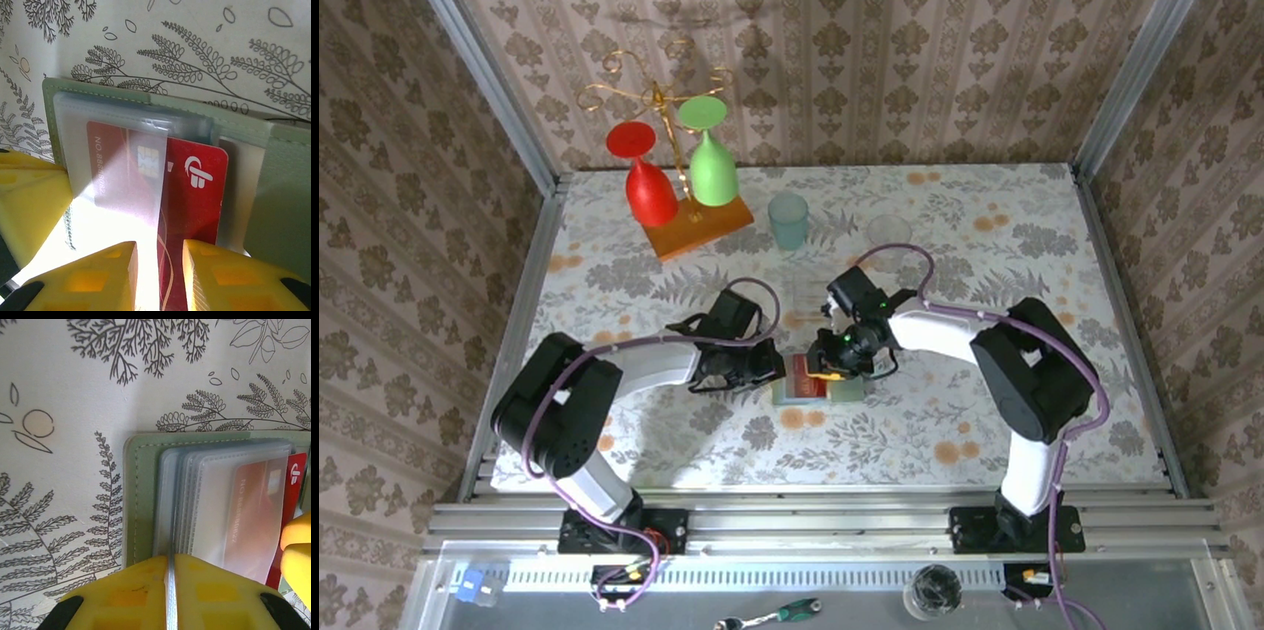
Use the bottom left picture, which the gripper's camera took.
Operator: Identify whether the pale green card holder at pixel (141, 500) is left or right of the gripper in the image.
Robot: left
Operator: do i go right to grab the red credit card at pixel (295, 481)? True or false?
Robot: True.
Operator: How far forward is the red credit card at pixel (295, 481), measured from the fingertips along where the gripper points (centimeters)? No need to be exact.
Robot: 4
